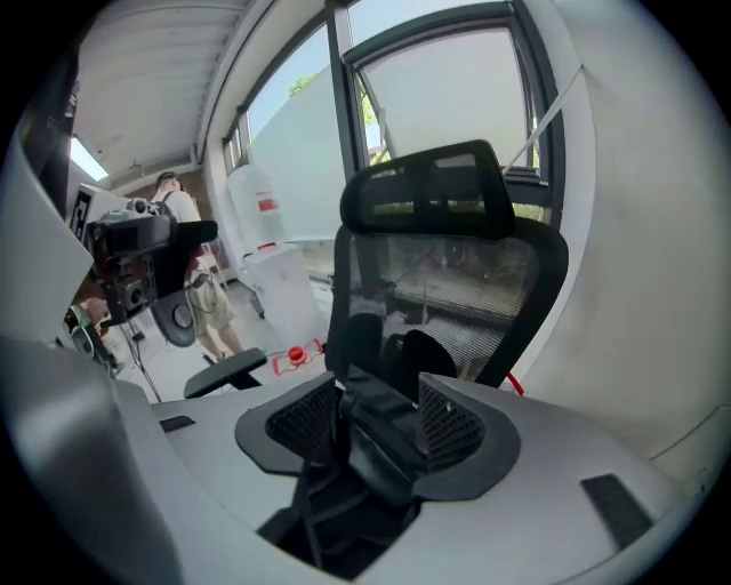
The distance between the lens and the chair at column 457, row 274 is 0.288 m.
The distance between the lens and point column 234, row 226 is 2.253 m.
The distance between the lens and the black bag at column 378, row 440 is 0.321 m.
The distance between the lens and point column 260, row 320 is 1.809 m.
The distance between the lens and point column 402, row 449 is 0.292 m.
The distance between the lens and point column 342, row 290 is 0.482 m.
From the camera's viewpoint, the closer of point column 388, row 187 and point column 528, row 262 is point column 528, row 262.
The actual distance between point column 234, row 226 and the black bag at column 378, row 440 is close to 3.256 m.
